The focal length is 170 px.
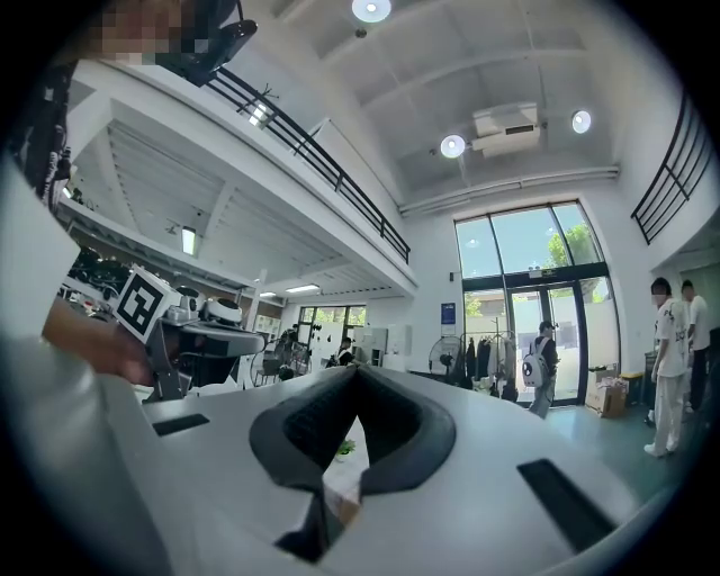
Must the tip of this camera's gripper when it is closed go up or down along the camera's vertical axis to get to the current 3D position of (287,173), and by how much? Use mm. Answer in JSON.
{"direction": "up", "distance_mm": 1052}

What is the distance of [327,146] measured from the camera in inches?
79.59

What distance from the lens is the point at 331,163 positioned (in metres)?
1.88

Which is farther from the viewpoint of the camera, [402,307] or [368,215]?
[402,307]

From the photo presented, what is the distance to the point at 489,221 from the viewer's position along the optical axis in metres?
2.92

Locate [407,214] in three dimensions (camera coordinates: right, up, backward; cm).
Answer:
(100.7, 157.2, -355.9)

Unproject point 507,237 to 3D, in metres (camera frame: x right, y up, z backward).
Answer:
(2.839, 0.913, -2.650)

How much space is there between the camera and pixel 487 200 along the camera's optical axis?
2.75 metres

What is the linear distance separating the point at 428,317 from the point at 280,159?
3.23 m

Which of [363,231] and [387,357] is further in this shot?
[387,357]

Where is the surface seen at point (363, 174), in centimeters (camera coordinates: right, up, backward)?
(2.1, 191.9, -266.0)

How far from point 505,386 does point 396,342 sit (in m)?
2.06

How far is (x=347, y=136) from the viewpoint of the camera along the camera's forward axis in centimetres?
227.3

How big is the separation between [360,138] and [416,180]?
5.180 feet

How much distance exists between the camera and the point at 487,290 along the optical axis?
2720 mm

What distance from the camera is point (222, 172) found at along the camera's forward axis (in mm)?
954

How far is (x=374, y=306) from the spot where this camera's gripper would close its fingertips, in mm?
3740

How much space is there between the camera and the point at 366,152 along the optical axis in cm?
256.4

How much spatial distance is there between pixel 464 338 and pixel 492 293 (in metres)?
0.99

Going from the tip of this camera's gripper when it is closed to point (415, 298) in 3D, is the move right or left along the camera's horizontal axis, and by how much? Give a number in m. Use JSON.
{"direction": "right", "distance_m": 1.076}

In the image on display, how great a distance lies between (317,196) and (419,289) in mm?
2587

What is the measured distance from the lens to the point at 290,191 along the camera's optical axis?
52.37 inches

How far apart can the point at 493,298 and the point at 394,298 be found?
1950 mm

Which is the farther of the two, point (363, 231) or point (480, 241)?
point (480, 241)

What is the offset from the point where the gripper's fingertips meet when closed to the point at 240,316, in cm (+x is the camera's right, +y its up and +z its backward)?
(-95.8, -20.1, -104.6)
